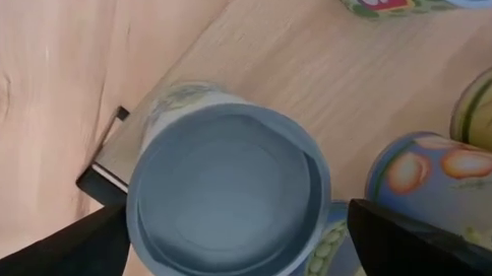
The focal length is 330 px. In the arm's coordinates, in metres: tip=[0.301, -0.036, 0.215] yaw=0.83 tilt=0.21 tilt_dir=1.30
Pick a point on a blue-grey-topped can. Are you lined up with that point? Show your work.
Blue-grey-topped can: at (227, 199)
Spot straight below the gripper: (247, 211)
Error right in the picture ~ -0.007 m
Error up in the picture ~ 0.005 m
Picture right, in the arm's axes = (cos(yaw), sin(yaw)) = (cos(0.83), sin(0.83)) = (0.675, 0.738)
Picture up, in the arm's axes = (-sin(yaw), cos(yaw)) = (-0.738, 0.675)
Move = error right * picture right + error up * picture up = -0.007 * (0.675, 0.738) + 0.005 * (-0.738, 0.675) = (-0.008, -0.002) m
Target = tip + move = (0.301, -0.036) + (-0.008, -0.002) = (0.293, -0.038) m
Distance to move = sqrt((-0.008)**2 + (-0.002)**2) = 0.008 m
Lined up (within 0.02 m)? 0.008 < 0.02, so yes
